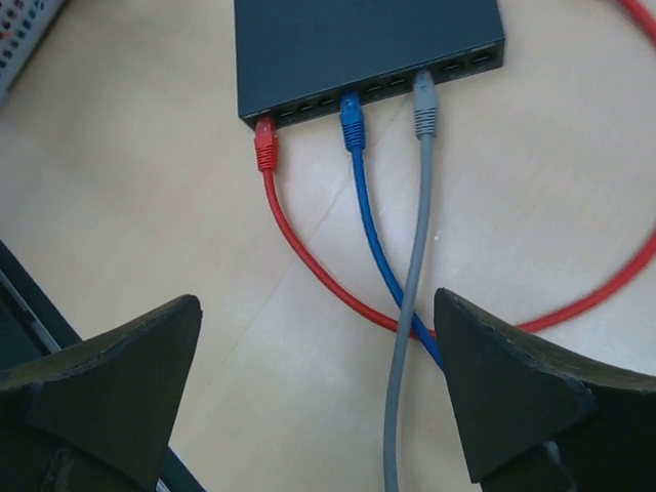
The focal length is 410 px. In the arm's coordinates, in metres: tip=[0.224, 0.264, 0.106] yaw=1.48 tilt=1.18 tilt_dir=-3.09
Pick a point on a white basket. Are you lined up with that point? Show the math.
White basket: pixel (26, 19)
Spot straight below the gripper: (371, 321)
Error right in the picture ≈ -0.290 m
Error up in the picture ≈ 0.272 m
Picture right, in the arm's axes = (cos(yaw), sin(yaw)) = (cos(1.48), sin(1.48)) = (0.091, 0.996)
Picture up, in the arm's axes = (-sin(yaw), cos(yaw)) = (-0.996, 0.091)
Move = error right × picture right + error up × picture up = -0.290 × (0.091, 0.996) + 0.272 × (-0.996, 0.091) = (-0.297, -0.264) m
Target = tip + move = (0.224, 0.264) + (-0.297, -0.264) = (-0.073, 0.000) m
Length of the move = √((-0.297)² + (-0.264)²) = 0.397 m
Lined up (within 0.02 m)? 0.397 ≥ 0.02, so no
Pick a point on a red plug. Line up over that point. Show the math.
Red plug: pixel (264, 130)
Spot straight below the gripper: (371, 321)
Error right in the picture ≈ -0.059 m
Error up in the picture ≈ 0.122 m
Picture right, in the arm's axes = (cos(yaw), sin(yaw)) = (cos(1.48), sin(1.48)) = (0.091, 0.996)
Picture up, in the arm's axes = (-sin(yaw), cos(yaw)) = (-0.996, 0.091)
Move = error right × picture right + error up × picture up = -0.059 × (0.091, 0.996) + 0.122 × (-0.996, 0.091) = (-0.127, -0.048) m
Target = tip + move = (0.224, 0.264) + (-0.127, -0.048) = (0.097, 0.216) m
Length of the move = √((-0.127)² + (-0.048)²) = 0.136 m
Lined up before moving (within 0.02 m)? 0.136 ≥ 0.02, so no
